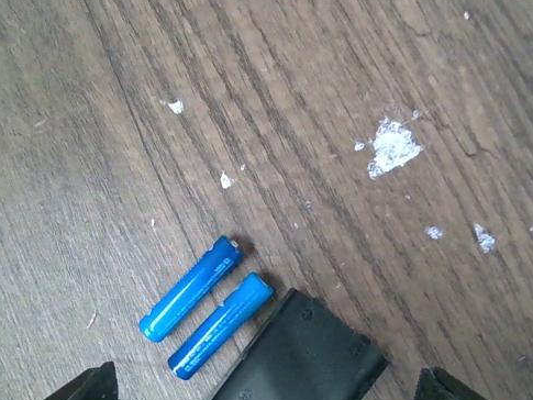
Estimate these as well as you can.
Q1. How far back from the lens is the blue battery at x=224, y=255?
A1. About 14.3 cm

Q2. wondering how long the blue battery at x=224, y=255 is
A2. About 4.4 cm

